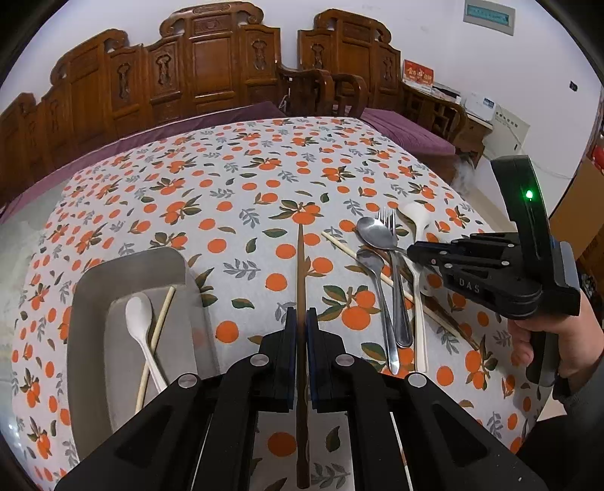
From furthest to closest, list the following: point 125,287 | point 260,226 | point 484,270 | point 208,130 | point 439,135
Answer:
point 439,135
point 208,130
point 260,226
point 125,287
point 484,270

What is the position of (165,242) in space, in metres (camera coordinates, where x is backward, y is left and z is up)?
(-0.246, 0.164, 0.018)

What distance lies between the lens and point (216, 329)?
0.618ft

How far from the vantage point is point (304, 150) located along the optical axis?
41.4cm

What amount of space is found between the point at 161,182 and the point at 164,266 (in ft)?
0.724

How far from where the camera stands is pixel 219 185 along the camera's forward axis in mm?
323

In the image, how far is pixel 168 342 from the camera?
6.74 inches

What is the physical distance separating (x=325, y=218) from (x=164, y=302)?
21.2 centimetres

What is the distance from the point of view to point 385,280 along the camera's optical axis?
0.235 meters

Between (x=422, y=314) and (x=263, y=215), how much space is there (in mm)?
218

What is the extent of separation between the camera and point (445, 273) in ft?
0.541

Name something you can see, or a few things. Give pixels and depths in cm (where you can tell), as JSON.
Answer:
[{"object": "matt grey tray", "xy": [90, 302]}, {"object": "printed cloth tablecloth", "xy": [245, 181], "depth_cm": 33.2}, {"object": "dark chopstick", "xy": [301, 272]}]

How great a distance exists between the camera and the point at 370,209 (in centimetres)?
31.1

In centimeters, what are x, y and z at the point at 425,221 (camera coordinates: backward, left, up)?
(-28.3, -17.0, 4.9)

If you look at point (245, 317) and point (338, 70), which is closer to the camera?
point (245, 317)

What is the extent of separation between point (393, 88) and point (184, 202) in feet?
5.003

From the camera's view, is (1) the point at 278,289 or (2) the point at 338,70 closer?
(1) the point at 278,289

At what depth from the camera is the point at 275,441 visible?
0.133 meters
